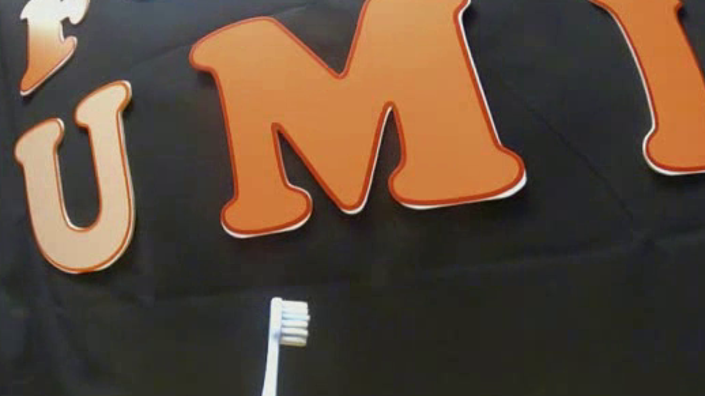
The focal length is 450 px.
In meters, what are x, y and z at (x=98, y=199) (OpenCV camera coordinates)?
(-0.407, -0.010, 0.626)

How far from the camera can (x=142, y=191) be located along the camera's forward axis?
1.993 ft

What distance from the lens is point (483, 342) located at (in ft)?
1.602

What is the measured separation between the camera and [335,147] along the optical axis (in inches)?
20.99

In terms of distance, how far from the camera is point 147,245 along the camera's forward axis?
60.3cm

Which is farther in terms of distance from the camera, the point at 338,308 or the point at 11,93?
the point at 11,93

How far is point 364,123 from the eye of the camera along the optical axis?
52.5 centimetres

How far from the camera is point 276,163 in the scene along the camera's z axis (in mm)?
551

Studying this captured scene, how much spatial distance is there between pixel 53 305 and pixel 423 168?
0.695 m

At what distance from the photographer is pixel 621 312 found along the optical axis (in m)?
0.449

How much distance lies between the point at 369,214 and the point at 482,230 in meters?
0.136

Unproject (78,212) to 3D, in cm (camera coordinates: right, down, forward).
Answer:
(-45.8, 1.4, 63.5)

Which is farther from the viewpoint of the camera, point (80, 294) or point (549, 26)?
point (80, 294)

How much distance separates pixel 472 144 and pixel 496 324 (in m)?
0.238

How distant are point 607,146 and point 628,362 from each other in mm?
297

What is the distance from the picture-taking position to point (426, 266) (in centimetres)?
50.7

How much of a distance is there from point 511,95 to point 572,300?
27.6 centimetres

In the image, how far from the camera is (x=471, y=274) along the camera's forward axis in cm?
49.5

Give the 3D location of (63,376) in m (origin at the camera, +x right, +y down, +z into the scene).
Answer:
(-0.549, 0.379, 0.639)

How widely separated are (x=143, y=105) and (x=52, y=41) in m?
0.351
